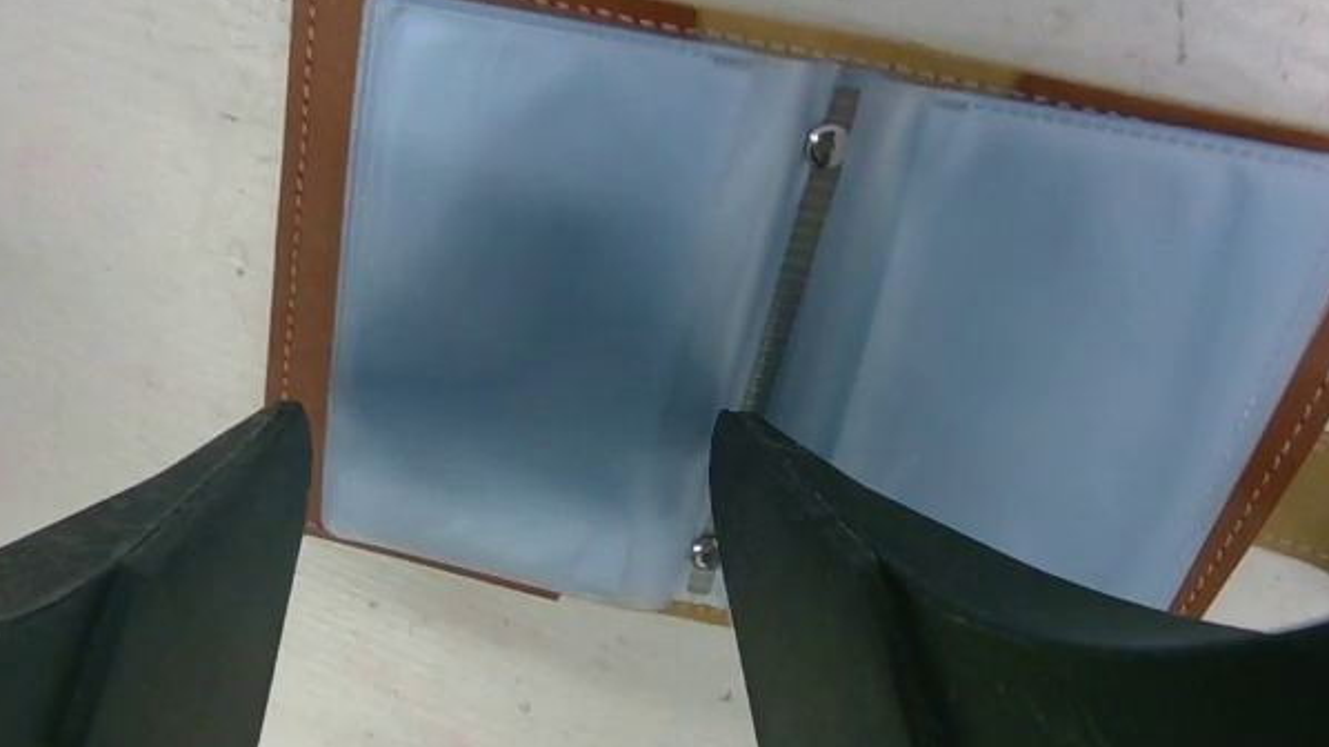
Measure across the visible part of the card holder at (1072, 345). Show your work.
True span ≈ 16.3 cm
Edges: (280, 231), (1316, 436)
Span in the image = √((1316 − 280)² + (436 − 231)²) = 1056 px
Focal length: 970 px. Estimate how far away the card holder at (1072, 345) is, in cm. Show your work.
Depth = focal length × true span / span in the image = 970 × 16.3 / 1056 = 15.0 cm
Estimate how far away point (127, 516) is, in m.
0.096
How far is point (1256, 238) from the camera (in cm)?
13.3
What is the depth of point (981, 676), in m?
0.063
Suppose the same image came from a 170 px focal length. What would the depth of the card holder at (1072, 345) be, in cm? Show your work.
Depth = focal length × true span / span in the image = 170 × 16.3 / 1056 = 2.6 cm
